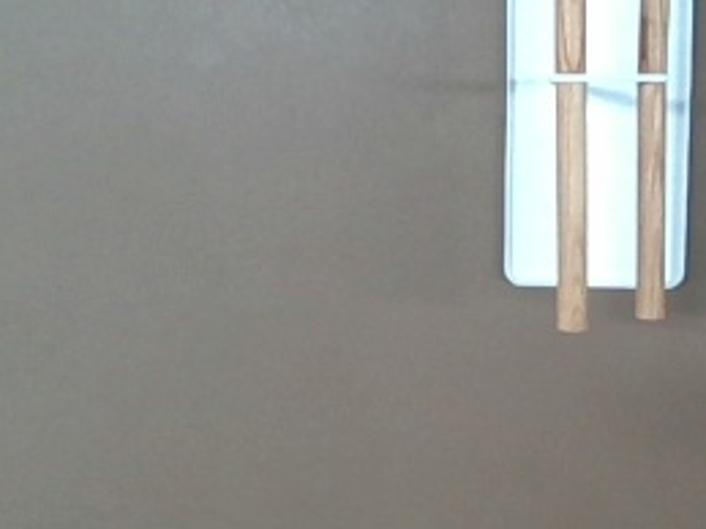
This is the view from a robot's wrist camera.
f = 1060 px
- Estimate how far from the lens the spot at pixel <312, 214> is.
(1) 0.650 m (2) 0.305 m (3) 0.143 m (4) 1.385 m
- 1
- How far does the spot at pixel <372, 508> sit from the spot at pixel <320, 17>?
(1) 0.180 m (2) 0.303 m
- 2
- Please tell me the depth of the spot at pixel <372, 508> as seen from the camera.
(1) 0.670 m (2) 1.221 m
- 1
